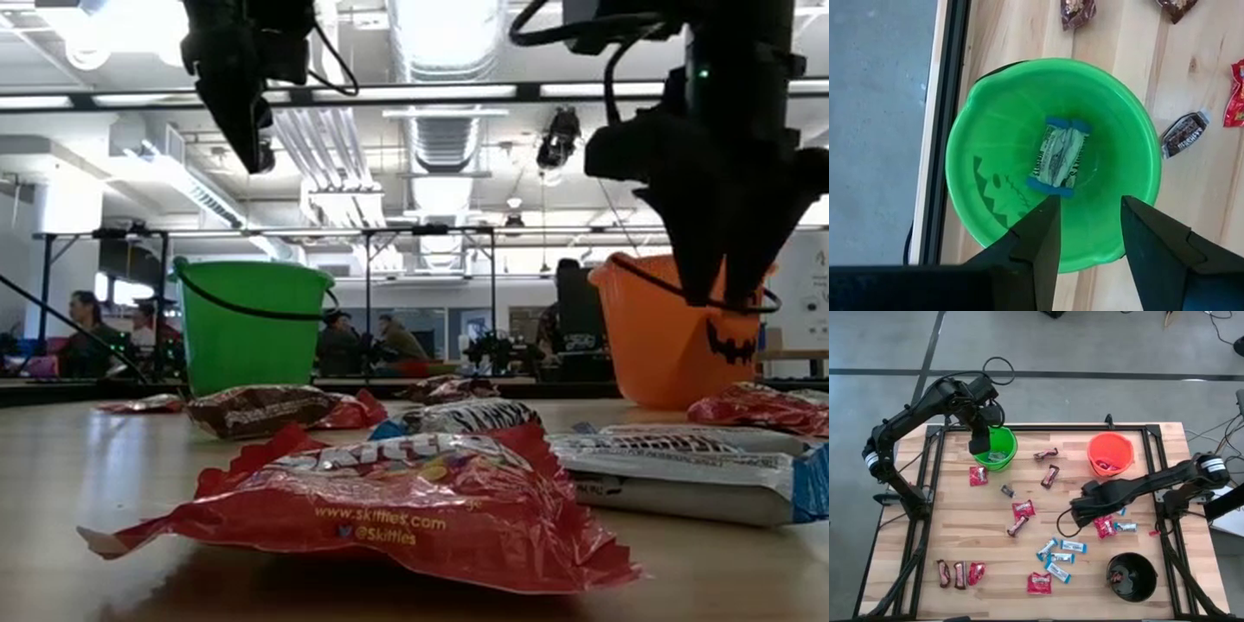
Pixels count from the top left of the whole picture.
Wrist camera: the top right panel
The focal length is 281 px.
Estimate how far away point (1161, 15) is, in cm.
32.6
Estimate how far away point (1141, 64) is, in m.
0.333
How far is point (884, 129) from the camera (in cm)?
122.5
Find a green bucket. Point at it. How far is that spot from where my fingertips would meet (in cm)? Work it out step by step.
Where the fingertips would meet: pixel (1092, 207), depth ~ 11.0 cm
Green bucket: pixel (1133, 147), depth ~ 24.1 cm
Ahead = object depth - fingertip depth = 24.1 - 11.0 = 13.1 cm
Right of the fingertips ~ 4.7 cm
Down from the fingertips ~ -2.9 cm
Total distance = sqrt(ahead**2 + right**2 + down**2) = sqrt(13.1**2 + 4.7**2 + (-2.9)**2) = 14.2 cm
